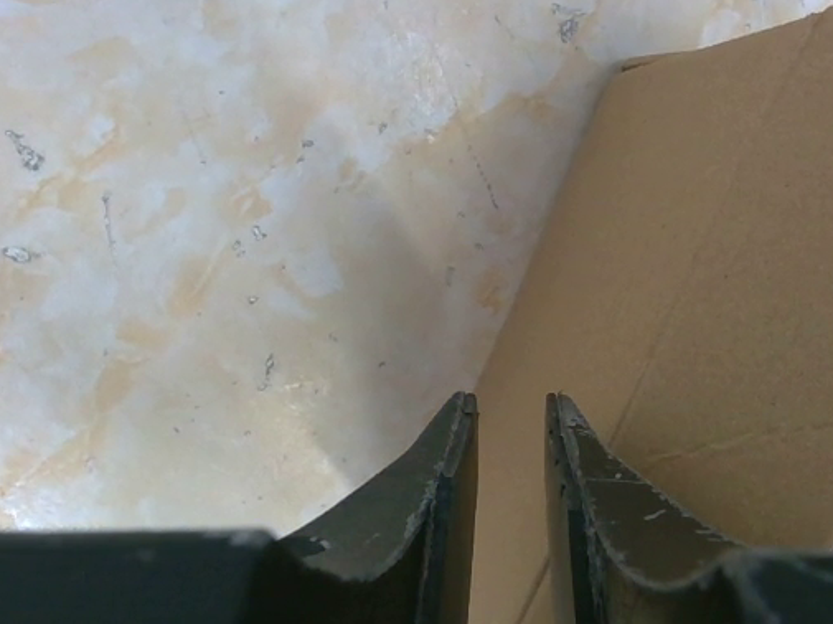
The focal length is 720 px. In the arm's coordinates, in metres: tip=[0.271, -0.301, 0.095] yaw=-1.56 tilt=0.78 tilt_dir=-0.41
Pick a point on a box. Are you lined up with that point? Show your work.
Box: pixel (802, 162)
Going straight down, the gripper lands at: (411, 340)
Gap right in the picture ≈ 0.055 m
Gap up in the picture ≈ 0.051 m
Picture right, in the arm's axes = (cos(yaw), sin(yaw)) = (cos(-1.56), sin(-1.56)) = (0.011, -1.000)
Picture up, in the arm's axes = (-sin(yaw), cos(yaw)) = (1.000, 0.011)
Move = gap right × picture right + gap up × picture up = 0.055 × (0.011, -1.000) + 0.051 × (1.000, 0.011) = (0.052, -0.054) m
Target = tip + move = (0.271, -0.301) + (0.052, -0.054) = (0.323, -0.355) m
Distance to move = √(0.052² + (-0.054)²) = 0.075 m
Lined up (within 0.02 m)? 0.075 ≥ 0.02, so no
